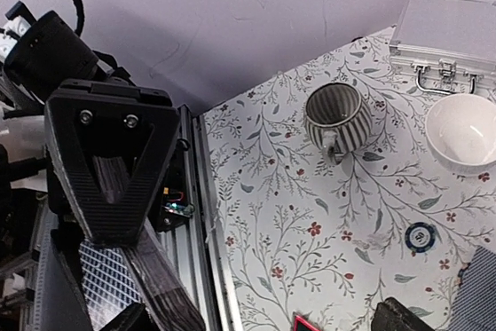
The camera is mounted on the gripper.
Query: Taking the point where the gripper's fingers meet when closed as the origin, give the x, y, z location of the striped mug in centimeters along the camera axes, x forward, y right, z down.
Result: (34.7, 9.8, -14.0)
